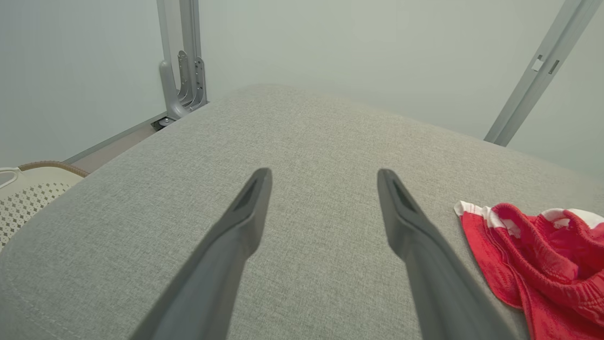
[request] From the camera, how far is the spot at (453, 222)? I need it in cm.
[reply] 26.2 centimetres, roughly.
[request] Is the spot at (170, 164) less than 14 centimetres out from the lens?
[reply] No
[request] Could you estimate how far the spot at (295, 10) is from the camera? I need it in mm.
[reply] 654 millimetres.
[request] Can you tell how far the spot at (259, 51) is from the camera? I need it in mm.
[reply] It's 747 millimetres away.
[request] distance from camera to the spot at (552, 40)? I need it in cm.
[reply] About 55.0 centimetres.
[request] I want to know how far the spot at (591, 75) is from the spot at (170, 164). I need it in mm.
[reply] I'd say 907 millimetres.
